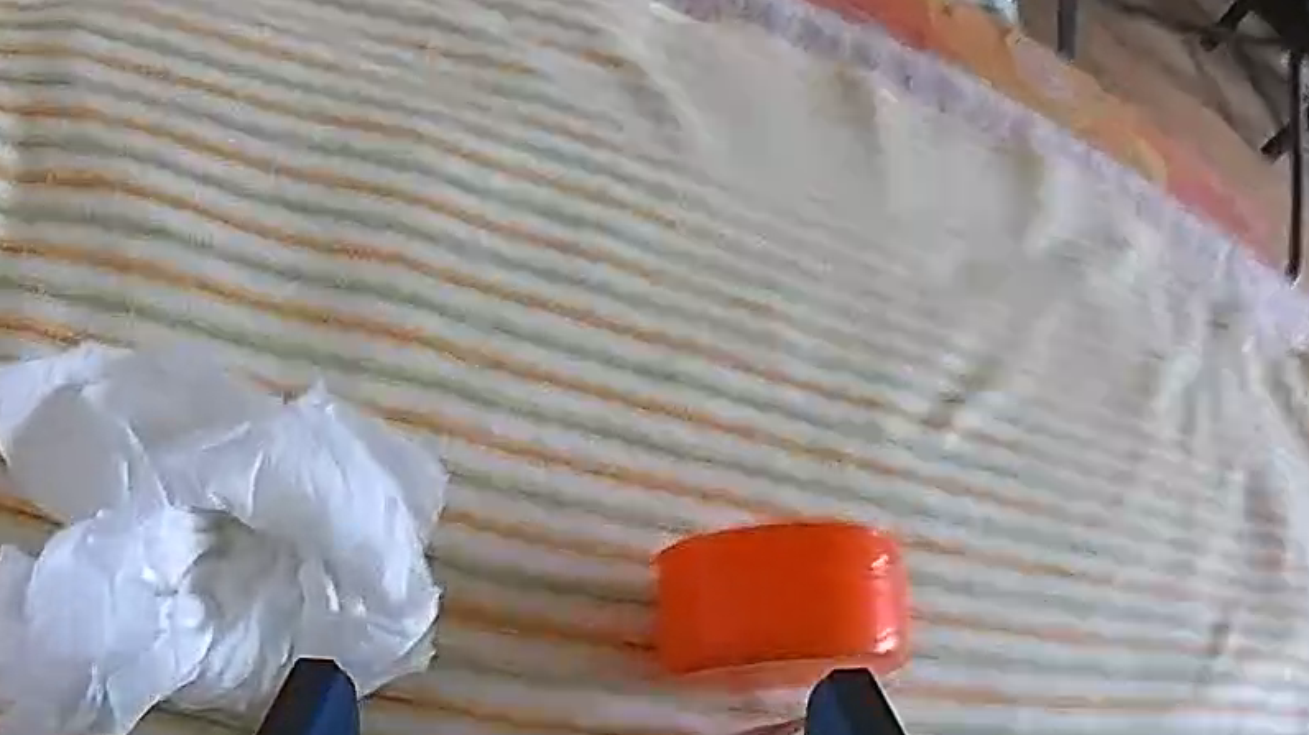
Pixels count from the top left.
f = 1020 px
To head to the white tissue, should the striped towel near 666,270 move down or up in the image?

down

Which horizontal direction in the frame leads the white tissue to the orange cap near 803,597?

right

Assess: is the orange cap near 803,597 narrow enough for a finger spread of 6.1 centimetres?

yes

